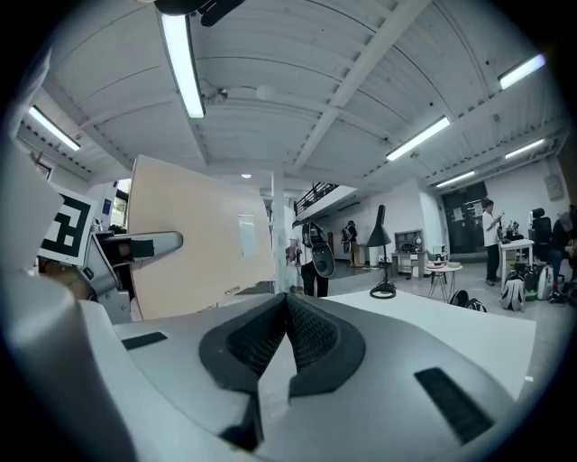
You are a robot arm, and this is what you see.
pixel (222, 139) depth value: 6.7 ft
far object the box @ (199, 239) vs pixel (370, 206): Pixel (370, 206)
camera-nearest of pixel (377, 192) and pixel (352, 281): Pixel (352, 281)
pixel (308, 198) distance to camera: 18.3 ft
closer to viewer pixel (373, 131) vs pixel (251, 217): Pixel (251, 217)
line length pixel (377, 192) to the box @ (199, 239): 18.0 ft
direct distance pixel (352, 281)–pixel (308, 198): 11.9 ft
